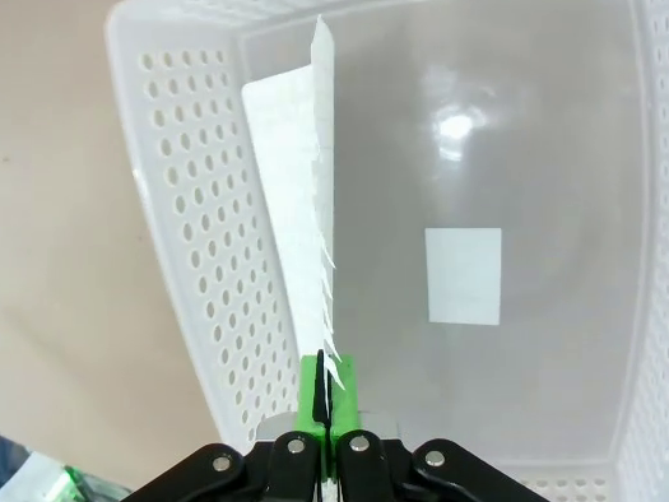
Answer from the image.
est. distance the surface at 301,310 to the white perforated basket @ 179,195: 10.0 cm
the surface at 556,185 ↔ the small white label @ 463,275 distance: 6.1 cm
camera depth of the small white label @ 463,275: 21.4 cm
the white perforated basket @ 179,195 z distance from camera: 18.0 cm
